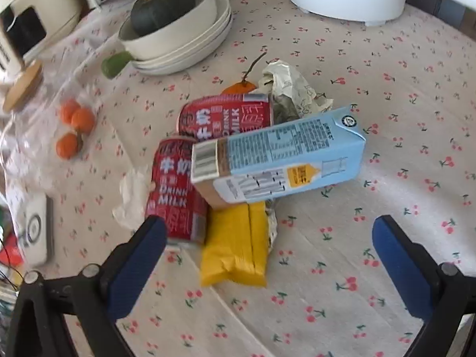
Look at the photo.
Q: What depth would a depth sensor at the camera report for the yellow wrapper?
A: 7.0 in
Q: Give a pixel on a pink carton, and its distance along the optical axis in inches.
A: No pink carton visible
Q: Find the light blue milk carton and give the pixel.
A: (279, 160)
Q: So how far away from us is the dark squash in this picture?
A: 10.2 in
Q: Locate a cherry-print cloth with one point.
A: (418, 89)
